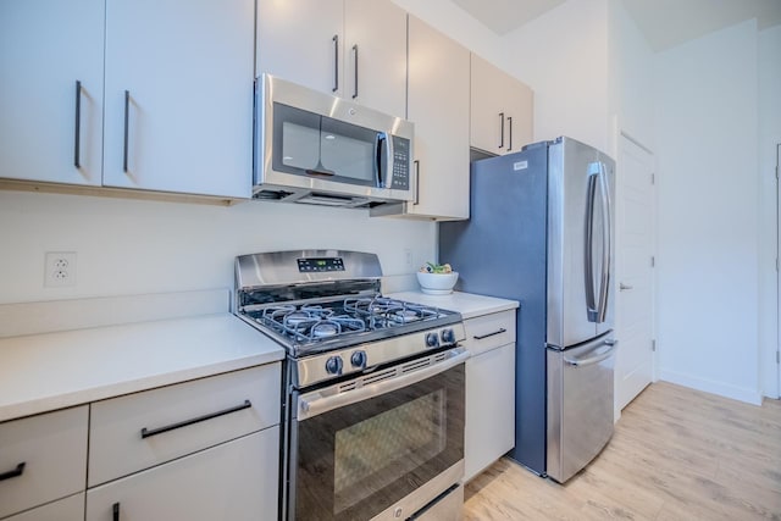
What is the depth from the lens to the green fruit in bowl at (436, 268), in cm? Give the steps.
Edge pixels: (420, 267), (452, 269)
Actual size parallel to the image plane ≈ 19.9 cm
Size in the image = sqrt((452 - 420)^2 + (269 - 267)^2) = 32 px
Focal length ≈ 350 px
Distance = focal length * actual size / size in the image = 350 * 19.9 / 32 = 217.7 cm
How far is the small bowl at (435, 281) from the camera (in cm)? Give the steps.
Edge pixels: (416, 278), (458, 278)
Actual size parallel to the image plane ≈ 24.6 cm
Size in the image = 458 - 416 = 42 px
Distance = focal length * actual size / size in the image = 350 * 24.6 / 42 = 205.0 cm
